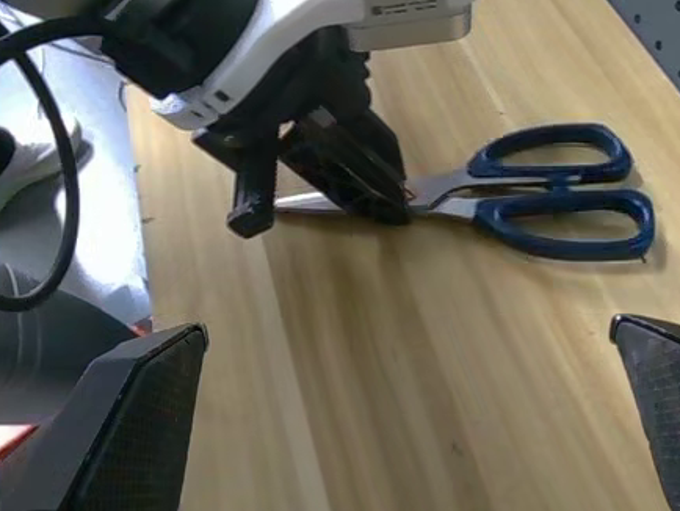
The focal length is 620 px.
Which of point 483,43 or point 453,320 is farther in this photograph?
point 483,43

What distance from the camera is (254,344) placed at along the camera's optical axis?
0.260 meters

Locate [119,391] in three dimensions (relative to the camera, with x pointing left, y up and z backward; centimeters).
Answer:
(2.7, -1.7, -7.4)

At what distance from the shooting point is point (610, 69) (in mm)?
340

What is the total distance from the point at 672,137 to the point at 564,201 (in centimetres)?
8.1

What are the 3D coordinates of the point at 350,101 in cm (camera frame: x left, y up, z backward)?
(-0.4, 5.6, -22.7)

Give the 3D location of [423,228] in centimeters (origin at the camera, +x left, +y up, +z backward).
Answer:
(-3.9, 1.3, -28.9)

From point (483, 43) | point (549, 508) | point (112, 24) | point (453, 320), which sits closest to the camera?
point (112, 24)

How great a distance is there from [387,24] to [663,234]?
17.0 cm

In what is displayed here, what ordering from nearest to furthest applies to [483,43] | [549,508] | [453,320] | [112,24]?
[112,24]
[549,508]
[453,320]
[483,43]

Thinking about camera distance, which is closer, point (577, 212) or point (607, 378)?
point (607, 378)

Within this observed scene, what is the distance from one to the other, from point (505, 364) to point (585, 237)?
76 millimetres

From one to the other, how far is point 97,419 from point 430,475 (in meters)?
0.180

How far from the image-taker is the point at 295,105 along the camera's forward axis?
0.218 metres

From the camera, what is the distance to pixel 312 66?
20.9cm

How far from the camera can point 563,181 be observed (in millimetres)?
290

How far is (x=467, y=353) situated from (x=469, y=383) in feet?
0.043

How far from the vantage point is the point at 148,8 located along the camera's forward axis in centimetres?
18.0

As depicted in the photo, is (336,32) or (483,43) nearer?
(336,32)

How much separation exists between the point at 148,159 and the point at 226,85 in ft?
0.466

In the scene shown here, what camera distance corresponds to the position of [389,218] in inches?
11.06

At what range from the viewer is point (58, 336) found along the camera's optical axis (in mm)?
353

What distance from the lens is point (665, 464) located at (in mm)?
88
